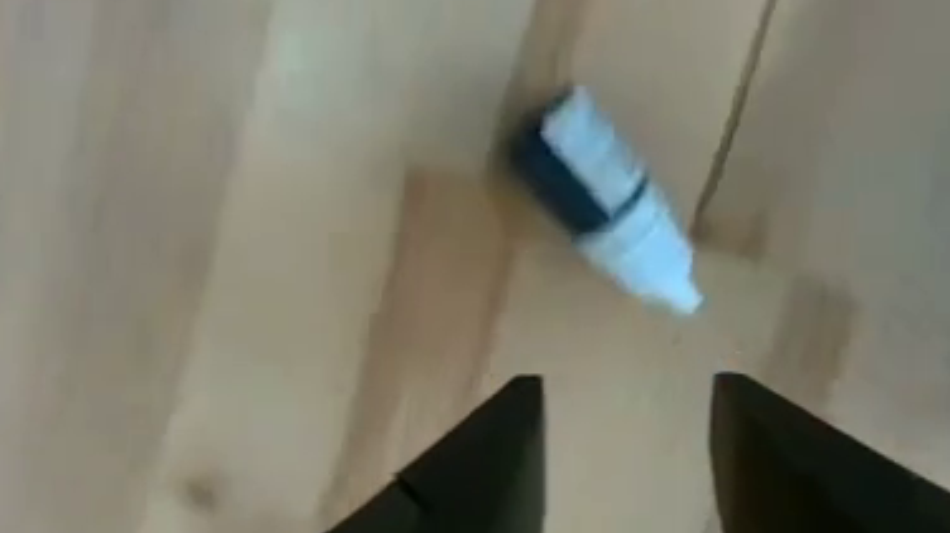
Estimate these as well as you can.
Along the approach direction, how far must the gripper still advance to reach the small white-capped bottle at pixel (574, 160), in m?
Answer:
about 0.04 m
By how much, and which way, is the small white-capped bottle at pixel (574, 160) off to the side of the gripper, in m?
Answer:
left by 0.01 m
